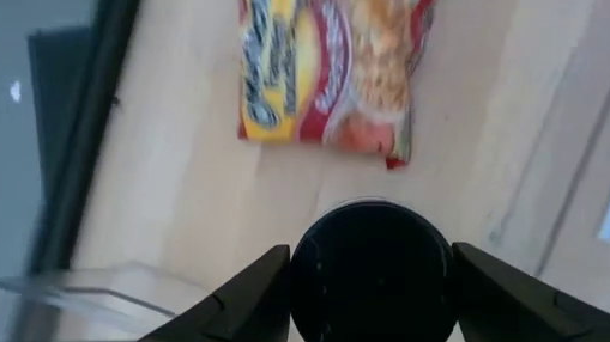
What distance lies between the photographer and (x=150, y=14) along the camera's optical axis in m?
0.288

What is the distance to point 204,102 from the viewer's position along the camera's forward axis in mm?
278

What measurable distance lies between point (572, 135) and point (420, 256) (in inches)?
8.37

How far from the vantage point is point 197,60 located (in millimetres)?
281

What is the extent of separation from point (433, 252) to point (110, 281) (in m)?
0.258

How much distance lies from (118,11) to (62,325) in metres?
0.225

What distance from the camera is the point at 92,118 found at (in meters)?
0.277

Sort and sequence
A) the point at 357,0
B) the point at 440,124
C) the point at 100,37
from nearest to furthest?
the point at 357,0 < the point at 440,124 < the point at 100,37

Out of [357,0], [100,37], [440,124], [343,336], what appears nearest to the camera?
[343,336]

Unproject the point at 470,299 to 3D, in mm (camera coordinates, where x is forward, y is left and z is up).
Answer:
(86, -38, -30)

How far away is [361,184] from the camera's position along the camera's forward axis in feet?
0.846

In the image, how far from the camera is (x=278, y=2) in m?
0.204

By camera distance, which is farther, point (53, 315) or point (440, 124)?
point (53, 315)

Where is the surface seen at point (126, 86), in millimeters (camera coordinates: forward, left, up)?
(287, 126, 60)

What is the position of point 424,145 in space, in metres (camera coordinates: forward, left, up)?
(0.254, -0.079, 0.017)

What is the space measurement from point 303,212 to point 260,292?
0.187 meters

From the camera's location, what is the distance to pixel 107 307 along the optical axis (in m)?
0.278

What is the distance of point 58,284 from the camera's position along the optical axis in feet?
0.914

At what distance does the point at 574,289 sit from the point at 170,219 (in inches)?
10.74

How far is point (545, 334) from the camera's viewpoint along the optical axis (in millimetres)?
59

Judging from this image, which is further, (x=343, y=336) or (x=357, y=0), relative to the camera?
(x=357, y=0)

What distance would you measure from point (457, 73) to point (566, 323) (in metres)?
0.223
